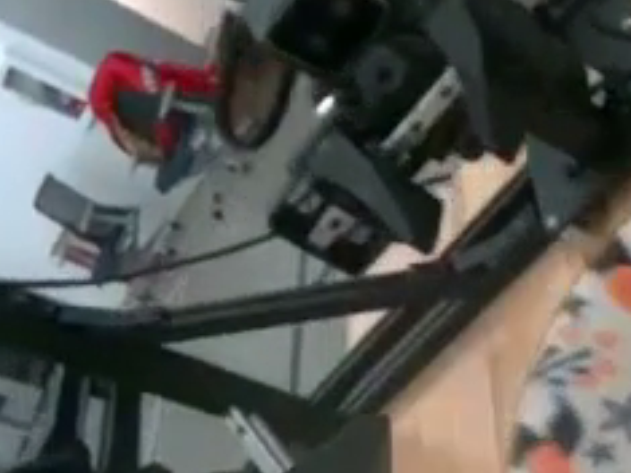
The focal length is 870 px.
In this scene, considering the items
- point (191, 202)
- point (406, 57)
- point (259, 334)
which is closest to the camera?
point (406, 57)

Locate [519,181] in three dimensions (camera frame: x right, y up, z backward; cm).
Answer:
(15.7, 4.2, -65.4)

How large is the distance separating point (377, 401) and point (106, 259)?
208.22 inches

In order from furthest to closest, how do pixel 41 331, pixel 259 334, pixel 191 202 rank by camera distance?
pixel 191 202
pixel 259 334
pixel 41 331

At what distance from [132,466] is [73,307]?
299 mm

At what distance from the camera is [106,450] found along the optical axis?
0.922 meters

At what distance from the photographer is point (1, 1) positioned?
5.601 m

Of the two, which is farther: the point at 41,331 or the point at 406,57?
the point at 41,331

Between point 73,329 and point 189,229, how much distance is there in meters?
4.997

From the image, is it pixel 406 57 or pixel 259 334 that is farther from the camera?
pixel 259 334

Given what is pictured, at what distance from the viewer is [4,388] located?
5460 millimetres

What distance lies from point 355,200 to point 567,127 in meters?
0.209

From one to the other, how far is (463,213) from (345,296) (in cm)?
16.0

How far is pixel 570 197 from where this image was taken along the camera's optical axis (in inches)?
22.37

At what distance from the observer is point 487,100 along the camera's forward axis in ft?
1.052

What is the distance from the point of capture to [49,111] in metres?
5.686

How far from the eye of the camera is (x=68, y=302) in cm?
69.3

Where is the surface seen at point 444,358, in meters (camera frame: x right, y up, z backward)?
(0.103, -0.097, -0.677)

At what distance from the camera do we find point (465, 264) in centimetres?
64.4

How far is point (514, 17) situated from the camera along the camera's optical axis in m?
0.353

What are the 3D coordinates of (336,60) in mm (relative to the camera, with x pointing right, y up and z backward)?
(11, 76, -387)

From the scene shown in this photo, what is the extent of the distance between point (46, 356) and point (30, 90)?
17.379ft
